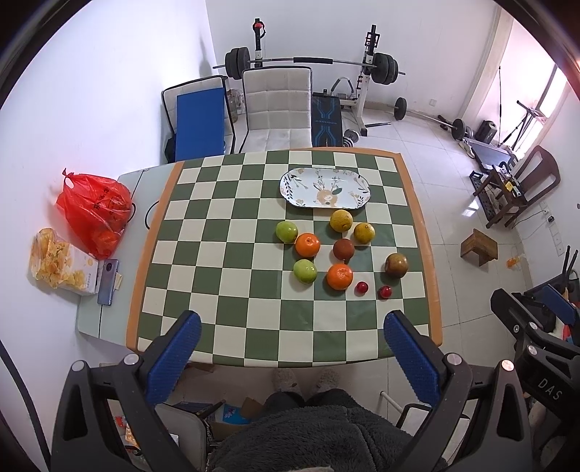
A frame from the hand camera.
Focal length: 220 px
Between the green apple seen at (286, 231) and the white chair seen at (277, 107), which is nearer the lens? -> The green apple
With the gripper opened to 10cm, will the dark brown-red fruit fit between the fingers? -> Yes
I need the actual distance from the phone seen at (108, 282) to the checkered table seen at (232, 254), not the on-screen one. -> 45.1cm
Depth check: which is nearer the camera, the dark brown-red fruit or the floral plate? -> The dark brown-red fruit
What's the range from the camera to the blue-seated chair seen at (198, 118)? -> 102.7cm
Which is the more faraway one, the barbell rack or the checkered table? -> The barbell rack
